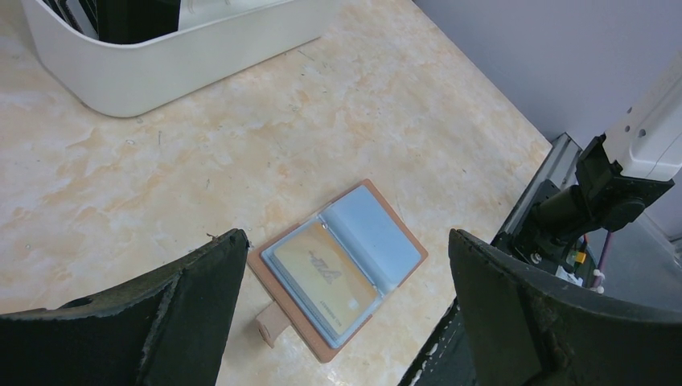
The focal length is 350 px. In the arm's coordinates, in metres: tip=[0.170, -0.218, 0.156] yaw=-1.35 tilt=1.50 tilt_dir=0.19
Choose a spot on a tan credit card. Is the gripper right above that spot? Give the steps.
Tan credit card: at (322, 269)
Going straight down, the gripper lands at: (267, 320)
Error right in the picture ≈ 0.042 m
Error up in the picture ≈ 0.047 m
Picture right, in the arm's axes = (cos(yaw), sin(yaw)) = (cos(-1.35), sin(-1.35)) = (0.219, -0.976)
Picture up, in the arm's axes = (-sin(yaw), cos(yaw)) = (0.976, 0.219)
Move = error right × picture right + error up × picture up = 0.042 × (0.219, -0.976) + 0.047 × (0.976, 0.219) = (0.055, -0.031) m
Target = tip + move = (0.170, -0.218) + (0.055, -0.031) = (0.225, -0.249) m
Distance to move = √(0.055² + (-0.031)²) = 0.063 m
Lined up (within 0.02 m)? 0.063 ≥ 0.02, so no
